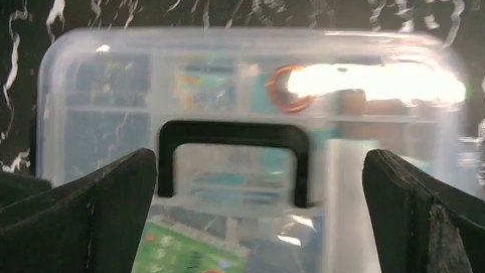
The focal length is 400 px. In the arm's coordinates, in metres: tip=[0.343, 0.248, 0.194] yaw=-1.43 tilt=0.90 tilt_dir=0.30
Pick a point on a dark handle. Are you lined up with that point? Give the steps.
Dark handle: at (176, 133)
Spot straight below the gripper: (279, 146)
Gap right in the image: about -0.052 m
Gap up in the image: about 0.006 m
Image right, in the arm's axes = (cos(yaw), sin(yaw)) = (cos(-1.43), sin(-1.43)) = (0.140, -0.990)
Image up, in the arm's axes = (-sin(yaw), cos(yaw)) = (0.990, 0.140)
Move = gap right * image right + gap up * image up = -0.052 * (0.140, -0.990) + 0.006 * (0.990, 0.140) = (-0.001, 0.052) m
Target = tip + move = (0.343, 0.248) + (-0.001, 0.052) = (0.342, 0.300) m
Length of the move = sqrt((-0.001)^2 + 0.052^2) = 0.052 m
Lined up (within 0.02 m)? 0.052 >= 0.02, so no
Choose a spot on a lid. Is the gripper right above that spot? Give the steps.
Lid: at (264, 120)
Spot straight below the gripper: (279, 146)
Gap right in the image: about -0.007 m
Gap up in the image: about 0.013 m
Image right, in the arm's axes = (cos(yaw), sin(yaw)) = (cos(-1.43), sin(-1.43)) = (0.140, -0.990)
Image up, in the arm's axes = (-sin(yaw), cos(yaw)) = (0.990, 0.140)
Move = gap right * image right + gap up * image up = -0.007 * (0.140, -0.990) + 0.013 * (0.990, 0.140) = (0.012, 0.009) m
Target = tip + move = (0.343, 0.248) + (0.012, 0.009) = (0.355, 0.257) m
Length of the move = sqrt(0.012^2 + 0.009^2) = 0.015 m
Lined up (within 0.02 m)? 0.015 < 0.02, so yes
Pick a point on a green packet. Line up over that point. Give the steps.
Green packet: at (183, 261)
Spot straight below the gripper: (279, 146)
Gap right in the image: about -0.052 m
Gap up in the image: about -0.061 m
Image right, in the arm's axes = (cos(yaw), sin(yaw)) = (cos(-1.43), sin(-1.43)) = (0.140, -0.990)
Image up, in the arm's axes = (-sin(yaw), cos(yaw)) = (0.990, 0.140)
Move = gap right * image right + gap up * image up = -0.052 * (0.140, -0.990) + (-0.061) * (0.990, 0.140) = (-0.068, 0.043) m
Target = tip + move = (0.343, 0.248) + (-0.068, 0.043) = (0.275, 0.291) m
Length of the move = sqrt((-0.068)^2 + 0.043^2) = 0.080 m
Lined up before moving (within 0.02 m)? 0.080 >= 0.02, so no
